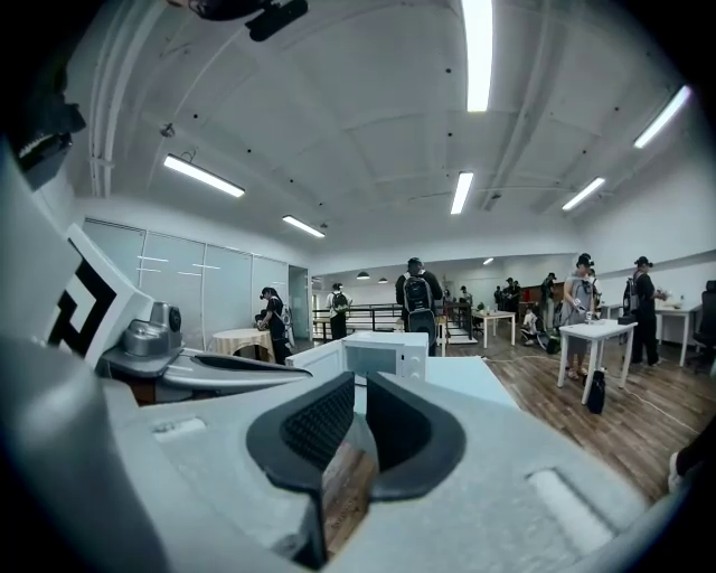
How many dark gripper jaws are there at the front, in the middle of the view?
There are two dark gripper jaws.
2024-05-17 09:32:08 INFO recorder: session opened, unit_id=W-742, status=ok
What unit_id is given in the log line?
The unit_id is W-742.
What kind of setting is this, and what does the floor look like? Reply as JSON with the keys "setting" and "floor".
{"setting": "large indoor room with work tables", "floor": "brown wood planks"}
Does the microwave at pixel (386, 355) appear closer to the camera than pixel (299, 270) in this picture?
yep
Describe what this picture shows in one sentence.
A wide-angle view past a gripper with dark jaws shows a bright, white-walled room where several people in dark caps or headgear stand, some of them at tables.
Guess how far pixel (350, 237) is from the lens.
I'd estimate 4.78 meters.
